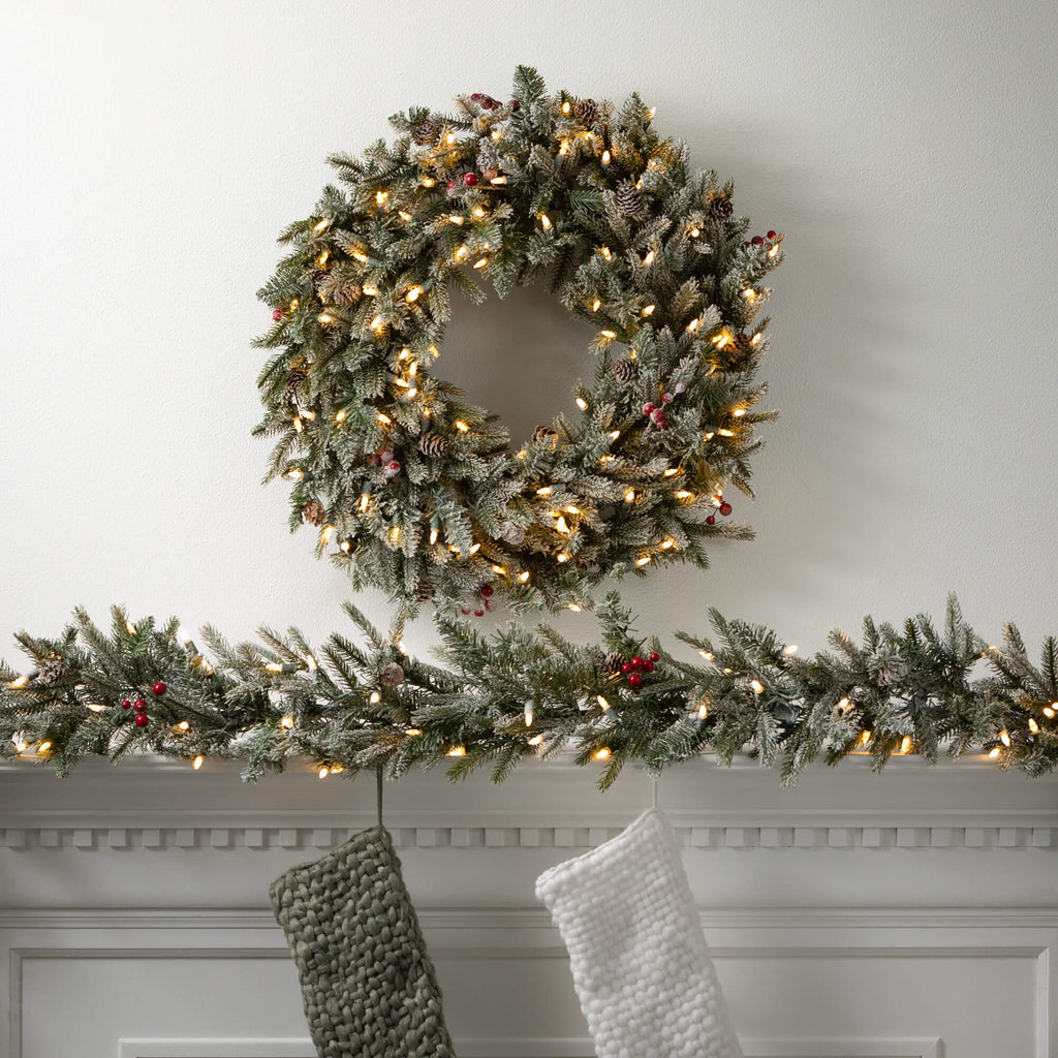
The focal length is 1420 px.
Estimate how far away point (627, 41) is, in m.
2.053
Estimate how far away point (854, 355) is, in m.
2.043
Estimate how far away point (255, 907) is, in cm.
194.7
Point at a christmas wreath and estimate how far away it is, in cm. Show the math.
Location: (447, 447)
Endpoints: (359, 587), (663, 138)
Apparent span = sqrt((663 - 359)**2 + (587 - 138)**2) = 542 px
True span ~ 73.0 cm
Depth = focal length * true span / apparent span = 1420 * 73.0 / 542 = 191.3 cm
